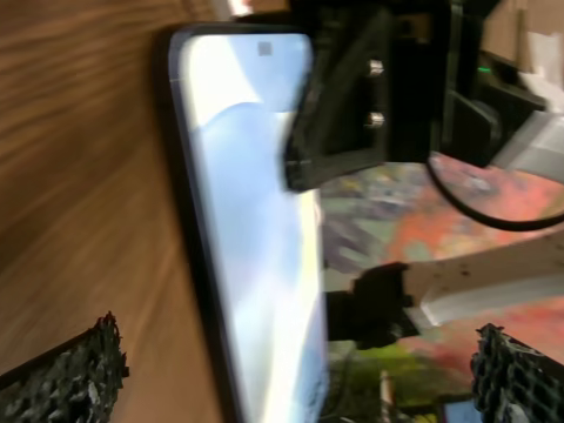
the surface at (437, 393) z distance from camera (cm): 139.2
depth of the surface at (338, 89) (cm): 12.9
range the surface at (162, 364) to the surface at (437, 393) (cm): 142.6
